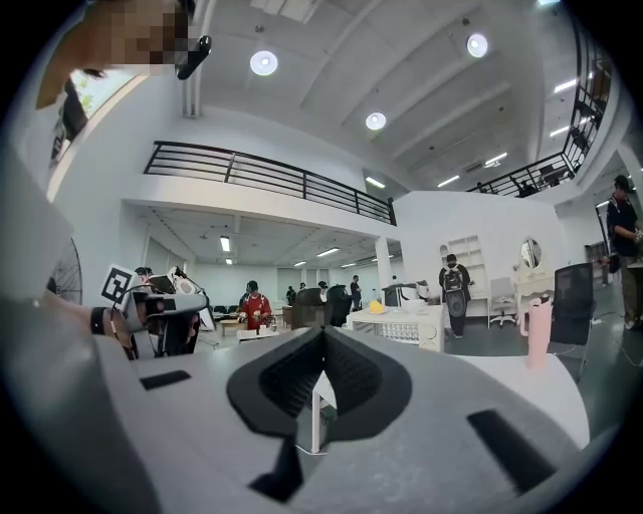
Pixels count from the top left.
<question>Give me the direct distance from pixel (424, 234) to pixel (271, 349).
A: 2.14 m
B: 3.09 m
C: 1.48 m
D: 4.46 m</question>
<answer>D</answer>
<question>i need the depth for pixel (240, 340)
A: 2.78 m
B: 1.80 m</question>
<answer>B</answer>
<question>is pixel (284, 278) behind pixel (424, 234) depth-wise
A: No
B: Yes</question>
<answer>B</answer>
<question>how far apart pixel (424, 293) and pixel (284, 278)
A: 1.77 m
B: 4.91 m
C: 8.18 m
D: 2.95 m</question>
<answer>B</answer>
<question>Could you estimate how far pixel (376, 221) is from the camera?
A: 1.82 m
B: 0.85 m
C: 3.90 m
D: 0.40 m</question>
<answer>C</answer>
